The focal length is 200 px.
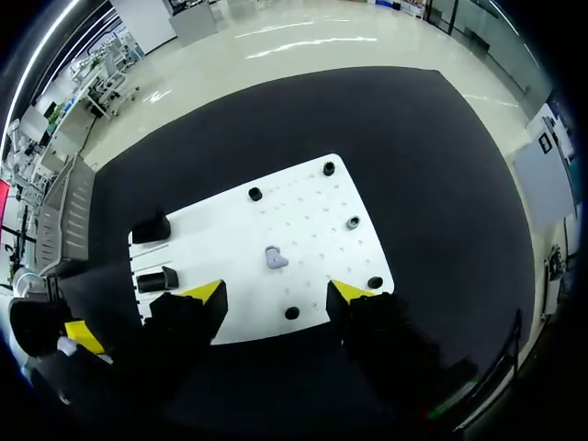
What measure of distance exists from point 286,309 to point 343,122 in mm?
227

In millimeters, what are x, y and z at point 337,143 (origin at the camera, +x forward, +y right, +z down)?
(213, 65, -84)

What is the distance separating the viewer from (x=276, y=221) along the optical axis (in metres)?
0.192

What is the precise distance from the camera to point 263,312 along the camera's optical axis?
16.7 centimetres

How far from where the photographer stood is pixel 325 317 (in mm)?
158

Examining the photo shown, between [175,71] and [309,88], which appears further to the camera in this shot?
[175,71]

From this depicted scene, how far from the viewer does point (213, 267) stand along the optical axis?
186 mm

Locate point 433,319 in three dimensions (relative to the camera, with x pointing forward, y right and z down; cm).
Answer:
(13.8, 16.1, 11.3)

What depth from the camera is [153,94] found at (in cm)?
173.2

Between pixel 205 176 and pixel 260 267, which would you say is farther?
pixel 205 176

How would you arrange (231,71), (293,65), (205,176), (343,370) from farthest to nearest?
(231,71) > (293,65) > (205,176) > (343,370)

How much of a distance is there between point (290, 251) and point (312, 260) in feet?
0.074

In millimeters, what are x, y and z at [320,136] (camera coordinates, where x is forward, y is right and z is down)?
(220, 45, -95)

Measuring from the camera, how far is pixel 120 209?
238 mm

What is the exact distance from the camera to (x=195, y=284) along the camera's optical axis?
18.3 cm

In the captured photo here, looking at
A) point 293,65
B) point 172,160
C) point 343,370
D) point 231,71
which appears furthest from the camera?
point 231,71

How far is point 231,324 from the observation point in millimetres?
166

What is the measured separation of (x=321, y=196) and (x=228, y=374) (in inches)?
8.63

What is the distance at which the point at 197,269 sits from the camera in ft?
0.615

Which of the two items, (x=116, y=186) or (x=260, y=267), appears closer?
(x=260, y=267)

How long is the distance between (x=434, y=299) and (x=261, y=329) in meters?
0.183

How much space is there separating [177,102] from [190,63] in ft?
3.277

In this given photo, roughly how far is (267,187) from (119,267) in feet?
0.829
